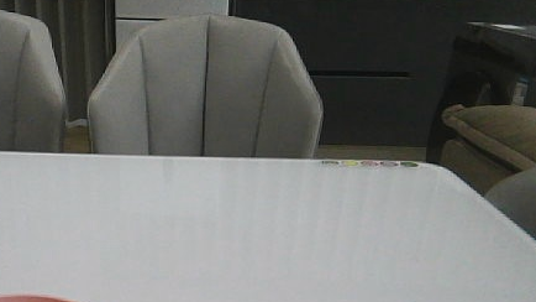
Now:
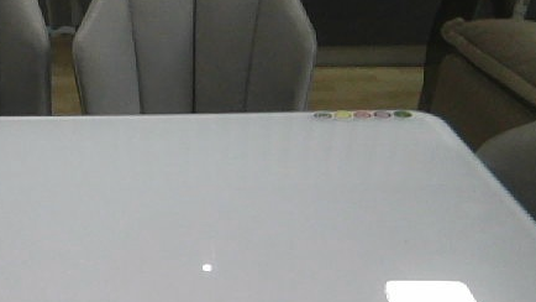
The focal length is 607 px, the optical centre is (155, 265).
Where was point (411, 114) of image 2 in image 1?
[418, 165]
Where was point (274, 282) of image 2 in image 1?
[282, 290]
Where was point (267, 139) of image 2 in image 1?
[275, 178]
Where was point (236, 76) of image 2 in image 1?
[244, 141]
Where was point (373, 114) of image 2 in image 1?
[380, 163]
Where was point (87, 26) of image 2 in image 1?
[101, 88]
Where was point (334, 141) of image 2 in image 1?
[341, 182]
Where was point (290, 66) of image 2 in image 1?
[297, 131]
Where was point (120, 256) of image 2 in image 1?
[123, 262]
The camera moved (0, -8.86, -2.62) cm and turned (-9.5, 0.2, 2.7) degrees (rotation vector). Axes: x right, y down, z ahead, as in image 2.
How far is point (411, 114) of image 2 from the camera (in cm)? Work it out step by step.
Same point in image 1: (418, 165)
Lens distortion: small
Without the rotation = (418, 165) rotated by (9.5, -0.2, -2.7) degrees = (419, 45)
Parallax in y = 45 - 114 = -69 px
Pixels from centre = 45 - 265 = -220 px
Depth = (focal length · move down - pixels from centre · move ahead) / parallax = (607 · (-8.86) - (-220) · (-2.62)) / (-69) = (-5378.02 - 576.4) / (-69) = -5954.42 / (-69) = 86.3 cm
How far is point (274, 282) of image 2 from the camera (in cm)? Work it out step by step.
Same point in image 1: (282, 290)
Lens distortion: small
Without the rotation = (282, 290) rotated by (9.5, -0.2, -2.7) degrees = (279, 183)
Parallax in y = 183 - 282 = -99 px
Pixels from centre = 183 - 265 = -82 px
Depth = (focal length · move down - pixels from centre · move ahead) / parallax = (607 · (-8.86) - (-82) · (-2.62)) / (-99) = (-5378.02 - 214.84) / (-99) = -5592.86 / (-99) = 56.5 cm
